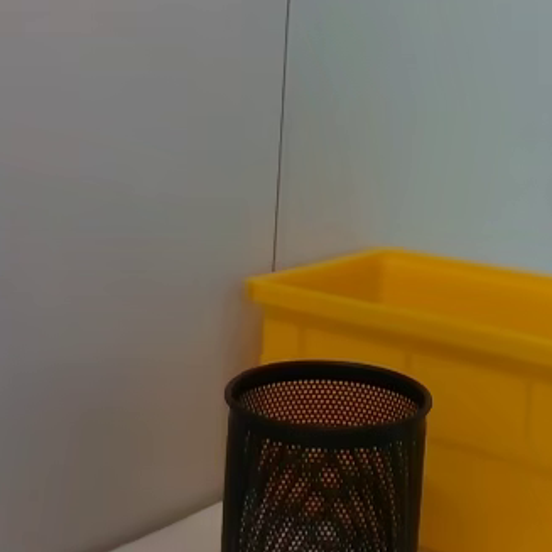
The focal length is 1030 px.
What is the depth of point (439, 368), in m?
0.48
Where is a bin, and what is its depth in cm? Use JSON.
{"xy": [539, 414], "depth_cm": 45.6}
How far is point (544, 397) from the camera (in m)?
0.45
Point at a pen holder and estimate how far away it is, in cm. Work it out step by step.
Location: (323, 480)
Edges: (224, 477), (422, 483)
Span in pixels = √((422 − 224)² + (483 − 477)²) = 198 px
Physical span ≈ 7.7 cm
Distance from the camera = focal length × physical span ÷ span in pixels = 1030 × 7.7 ÷ 198 = 40.1 cm
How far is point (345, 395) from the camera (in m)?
0.45
